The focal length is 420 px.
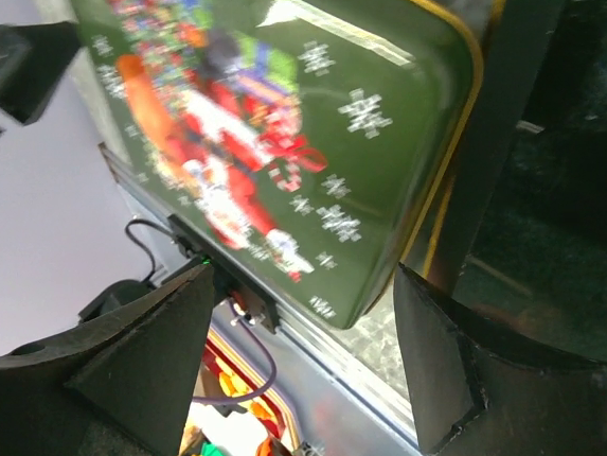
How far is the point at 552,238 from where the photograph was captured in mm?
148

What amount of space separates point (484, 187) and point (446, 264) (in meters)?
0.05

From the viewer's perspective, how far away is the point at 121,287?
1.488ft

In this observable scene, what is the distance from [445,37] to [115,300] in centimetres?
43.0

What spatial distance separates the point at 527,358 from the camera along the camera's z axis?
6.7cm

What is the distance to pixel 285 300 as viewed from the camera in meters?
0.42

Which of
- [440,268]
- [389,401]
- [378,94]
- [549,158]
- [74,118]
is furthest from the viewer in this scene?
[74,118]

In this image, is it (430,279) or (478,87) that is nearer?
(478,87)

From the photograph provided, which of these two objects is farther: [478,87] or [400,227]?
[400,227]

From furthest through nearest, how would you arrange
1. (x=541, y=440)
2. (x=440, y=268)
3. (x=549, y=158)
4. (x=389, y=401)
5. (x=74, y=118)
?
(x=74, y=118) → (x=389, y=401) → (x=440, y=268) → (x=549, y=158) → (x=541, y=440)

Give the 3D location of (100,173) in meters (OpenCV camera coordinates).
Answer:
(-0.318, -0.086, 0.657)

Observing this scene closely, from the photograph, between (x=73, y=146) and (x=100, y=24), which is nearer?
(x=100, y=24)

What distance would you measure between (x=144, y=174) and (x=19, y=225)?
0.47 meters

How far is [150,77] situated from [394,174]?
11.3 cm

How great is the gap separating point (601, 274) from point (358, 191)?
0.09 meters

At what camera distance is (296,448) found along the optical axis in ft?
2.51

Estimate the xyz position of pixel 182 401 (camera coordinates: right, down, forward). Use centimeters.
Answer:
(-3.4, 4.8, 11.7)

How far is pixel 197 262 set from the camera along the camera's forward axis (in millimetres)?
500

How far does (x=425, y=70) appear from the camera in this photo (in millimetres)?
97

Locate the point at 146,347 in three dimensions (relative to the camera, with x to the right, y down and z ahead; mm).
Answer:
(-35, 26, 93)

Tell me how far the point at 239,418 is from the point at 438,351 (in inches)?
52.91

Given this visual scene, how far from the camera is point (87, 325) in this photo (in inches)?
3.68

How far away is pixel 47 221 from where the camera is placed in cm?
63.3
